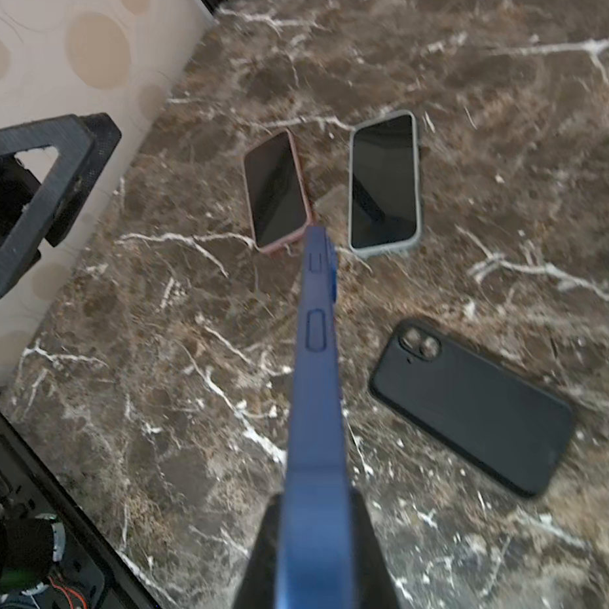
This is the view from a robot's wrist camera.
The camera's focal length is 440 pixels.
1. Give your best guess for how wide the black phone case is. Answer in a sentence.
Side to side, the width of the black phone case is about 2.8 in.
2. Between the pink phone and the black phone case, which is at greater depth? Answer in a sentence.
Of the pink phone and the black phone case, the one with the larger depth is the pink phone.
3. What distance separates the pink phone @ <280, 209> from the black phone case @ <498, 420>? Answer in a sentence.
A straight line from the pink phone @ <280, 209> to the black phone case @ <498, 420> would be 11.9 in long.
